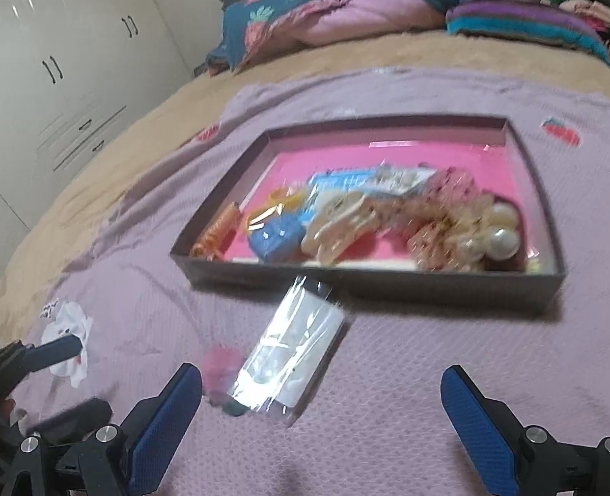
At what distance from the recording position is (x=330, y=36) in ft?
3.355

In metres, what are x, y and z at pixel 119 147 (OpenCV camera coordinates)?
(-0.689, -0.392, 0.980)

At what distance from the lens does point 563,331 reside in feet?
0.468

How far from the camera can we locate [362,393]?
0.536 feet

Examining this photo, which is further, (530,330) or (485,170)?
(485,170)

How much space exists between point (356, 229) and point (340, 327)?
77 millimetres

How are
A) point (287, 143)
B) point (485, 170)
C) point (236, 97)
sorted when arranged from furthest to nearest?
point (236, 97)
point (287, 143)
point (485, 170)

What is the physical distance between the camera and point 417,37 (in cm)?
84.9

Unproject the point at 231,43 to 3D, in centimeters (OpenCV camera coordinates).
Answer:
(-32.5, -90.2, 113.2)

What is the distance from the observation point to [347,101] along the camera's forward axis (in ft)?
1.531

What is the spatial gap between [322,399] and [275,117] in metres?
0.457

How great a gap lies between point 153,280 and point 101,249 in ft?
0.632

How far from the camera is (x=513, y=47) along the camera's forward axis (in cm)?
63.0

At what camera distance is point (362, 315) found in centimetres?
20.0

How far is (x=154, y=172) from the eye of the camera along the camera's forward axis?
458 millimetres

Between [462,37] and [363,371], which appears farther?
[462,37]

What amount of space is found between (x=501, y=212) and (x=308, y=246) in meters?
0.144

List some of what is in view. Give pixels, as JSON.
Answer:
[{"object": "clear plastic packet", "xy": [291, 357]}, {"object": "orange coiled band", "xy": [217, 234]}]
